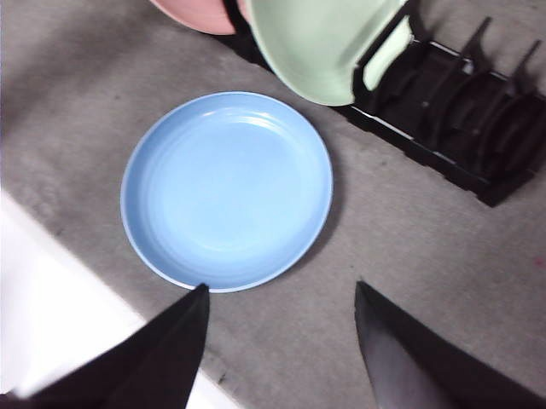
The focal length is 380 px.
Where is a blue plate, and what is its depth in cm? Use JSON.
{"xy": [226, 187], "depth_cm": 38.1}
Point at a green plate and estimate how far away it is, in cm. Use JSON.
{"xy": [313, 42], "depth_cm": 35.7}
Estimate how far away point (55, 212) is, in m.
0.399
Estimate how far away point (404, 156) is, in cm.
37.6
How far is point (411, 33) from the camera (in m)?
0.379
